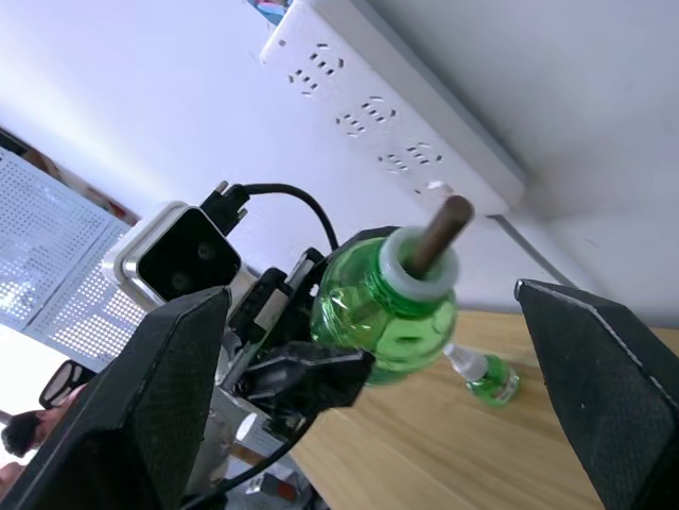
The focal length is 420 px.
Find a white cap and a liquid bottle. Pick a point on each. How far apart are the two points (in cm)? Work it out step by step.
White cap: pixel (470, 363), depth ≈ 37.9 cm
Liquid bottle: pixel (491, 379), depth ≈ 38.1 cm
Difference across the image ≈ 2.5 cm
Depth difference = 38.1 - 37.9 = 0.2 cm
Straight-line distance = sqrt(difference across the image^2 + depth difference^2) = sqrt(2.5^2 + 0.2^2) = 2.5 cm
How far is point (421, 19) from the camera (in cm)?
21.4
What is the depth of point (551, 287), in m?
0.094
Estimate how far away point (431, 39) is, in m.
0.222
